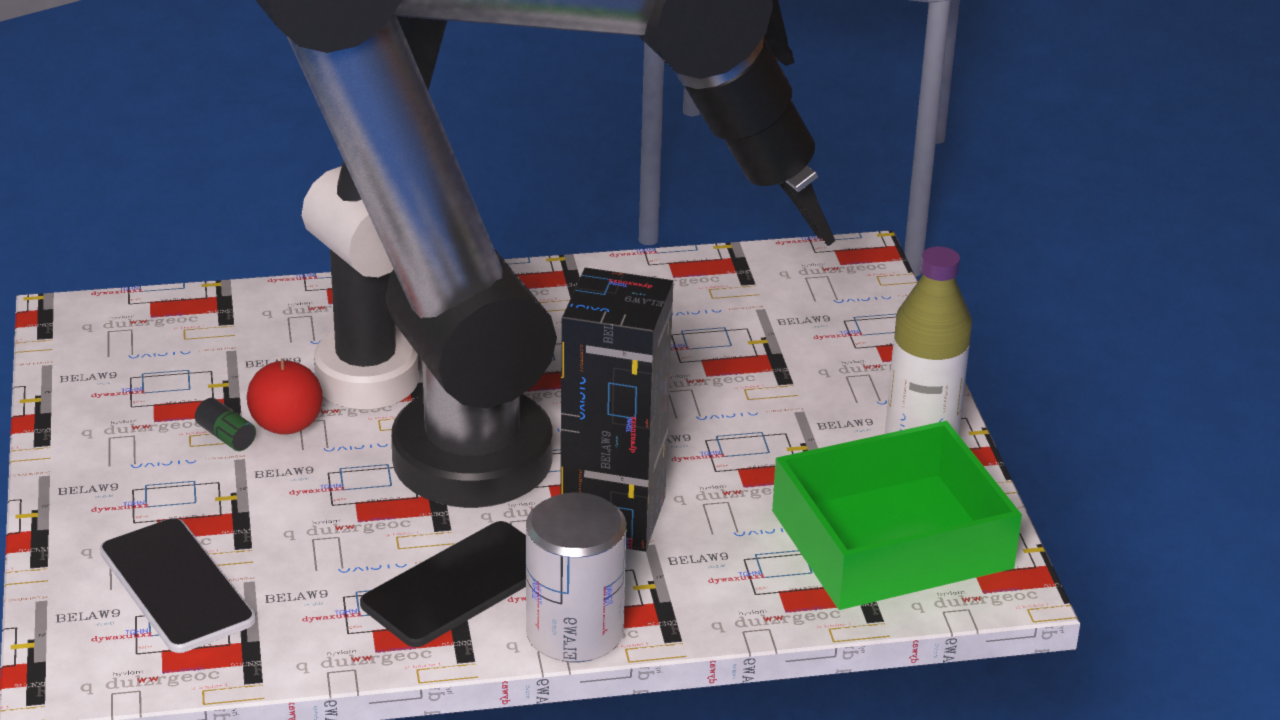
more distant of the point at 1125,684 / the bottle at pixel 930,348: the point at 1125,684
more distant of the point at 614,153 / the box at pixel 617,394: the point at 614,153
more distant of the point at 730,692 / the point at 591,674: the point at 730,692
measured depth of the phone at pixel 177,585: 1.97 m
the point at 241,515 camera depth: 2.05 m
